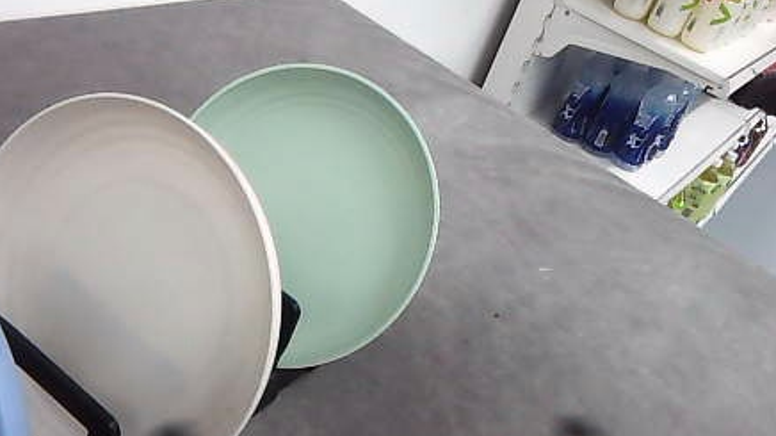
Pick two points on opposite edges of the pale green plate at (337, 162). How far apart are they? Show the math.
True size: about 19.5 cm
Edges: (287, 65), (380, 334)
Size in the image = sqrt((380 - 287)^2 + (334 - 65)^2) = 285 px
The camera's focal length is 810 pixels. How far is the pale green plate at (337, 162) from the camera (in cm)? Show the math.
Distance = focal length * true size / size in the image = 810 * 19.5 / 285 = 55.4 cm
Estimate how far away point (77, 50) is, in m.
0.812
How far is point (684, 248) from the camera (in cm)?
88.9
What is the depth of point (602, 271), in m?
0.795
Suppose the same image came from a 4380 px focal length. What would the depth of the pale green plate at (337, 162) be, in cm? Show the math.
Distance = focal length * true size / size in the image = 4380 * 19.5 / 285 = 299.7 cm
